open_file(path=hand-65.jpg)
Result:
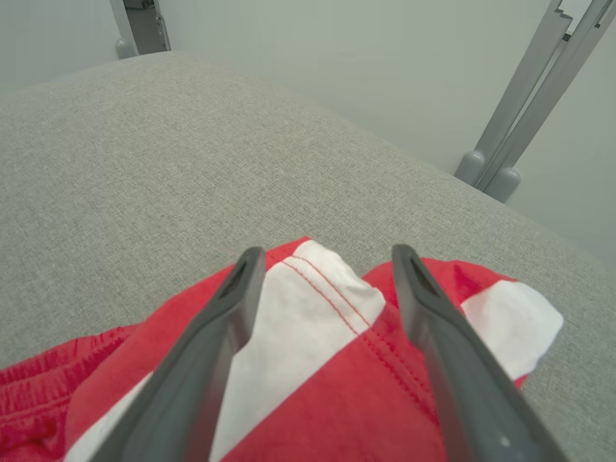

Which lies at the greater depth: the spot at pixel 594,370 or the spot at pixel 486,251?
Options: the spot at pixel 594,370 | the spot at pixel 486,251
the spot at pixel 486,251
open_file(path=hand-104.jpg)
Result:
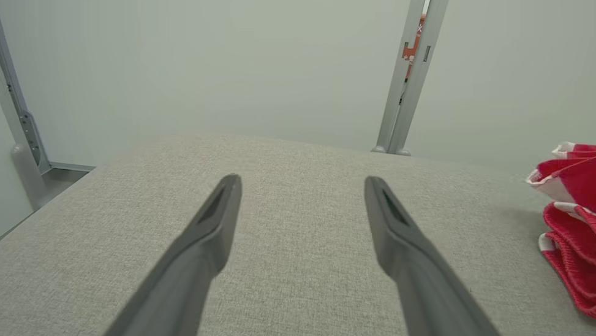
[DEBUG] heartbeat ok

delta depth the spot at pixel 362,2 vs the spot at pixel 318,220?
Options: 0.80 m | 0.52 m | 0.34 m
0.34 m
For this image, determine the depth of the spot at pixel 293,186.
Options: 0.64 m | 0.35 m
0.35 m
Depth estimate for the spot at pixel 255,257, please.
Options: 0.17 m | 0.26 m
0.26 m
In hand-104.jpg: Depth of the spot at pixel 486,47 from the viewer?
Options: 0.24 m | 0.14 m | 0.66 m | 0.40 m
0.66 m
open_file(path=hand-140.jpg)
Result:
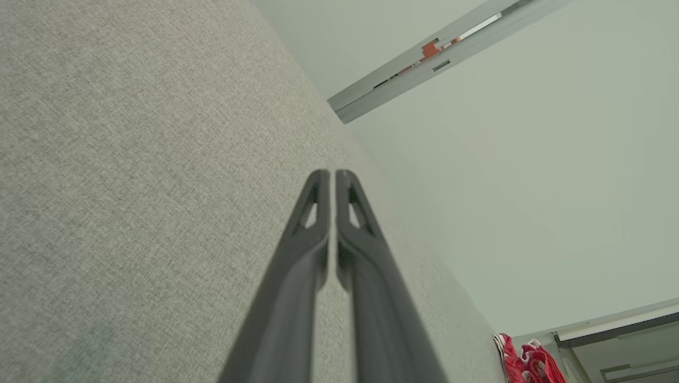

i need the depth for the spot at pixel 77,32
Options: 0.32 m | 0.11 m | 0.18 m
0.18 m
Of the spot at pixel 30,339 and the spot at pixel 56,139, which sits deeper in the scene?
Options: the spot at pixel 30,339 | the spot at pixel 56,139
the spot at pixel 56,139
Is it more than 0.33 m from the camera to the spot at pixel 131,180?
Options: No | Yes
No
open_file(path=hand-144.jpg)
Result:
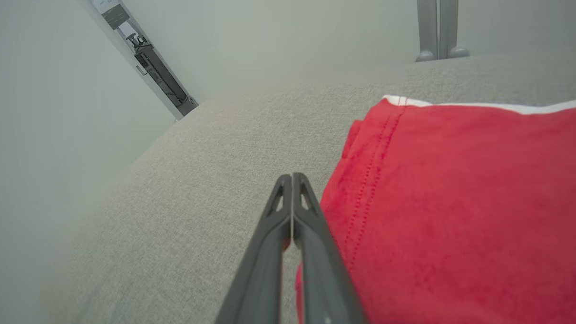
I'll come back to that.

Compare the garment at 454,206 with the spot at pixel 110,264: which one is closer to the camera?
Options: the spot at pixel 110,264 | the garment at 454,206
the garment at 454,206
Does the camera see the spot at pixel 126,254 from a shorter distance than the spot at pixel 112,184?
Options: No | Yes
Yes
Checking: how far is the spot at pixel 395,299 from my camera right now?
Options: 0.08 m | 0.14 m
0.08 m
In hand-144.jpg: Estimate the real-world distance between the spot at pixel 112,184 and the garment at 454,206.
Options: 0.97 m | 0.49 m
0.49 m
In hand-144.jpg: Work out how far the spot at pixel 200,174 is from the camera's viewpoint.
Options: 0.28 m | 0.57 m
0.28 m
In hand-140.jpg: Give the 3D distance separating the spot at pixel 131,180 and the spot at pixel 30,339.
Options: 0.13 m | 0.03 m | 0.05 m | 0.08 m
0.08 m
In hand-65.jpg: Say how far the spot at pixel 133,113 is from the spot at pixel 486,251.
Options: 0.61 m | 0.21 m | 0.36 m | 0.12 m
0.36 m
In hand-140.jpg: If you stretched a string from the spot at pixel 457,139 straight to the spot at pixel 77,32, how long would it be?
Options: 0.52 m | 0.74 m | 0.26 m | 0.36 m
0.74 m
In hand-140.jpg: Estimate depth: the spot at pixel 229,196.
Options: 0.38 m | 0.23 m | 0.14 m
0.23 m
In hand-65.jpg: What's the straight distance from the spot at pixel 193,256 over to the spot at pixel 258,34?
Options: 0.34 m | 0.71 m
0.71 m
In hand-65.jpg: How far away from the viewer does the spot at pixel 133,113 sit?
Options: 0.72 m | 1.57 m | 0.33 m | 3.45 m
0.33 m
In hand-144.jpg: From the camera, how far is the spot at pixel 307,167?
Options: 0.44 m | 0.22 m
0.22 m
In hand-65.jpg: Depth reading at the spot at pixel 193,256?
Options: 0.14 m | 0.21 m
0.21 m
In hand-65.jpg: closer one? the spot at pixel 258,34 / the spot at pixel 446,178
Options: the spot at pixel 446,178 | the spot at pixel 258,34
the spot at pixel 446,178
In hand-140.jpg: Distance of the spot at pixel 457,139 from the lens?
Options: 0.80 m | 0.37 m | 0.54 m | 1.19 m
0.80 m
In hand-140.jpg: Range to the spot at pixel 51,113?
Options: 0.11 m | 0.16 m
0.16 m
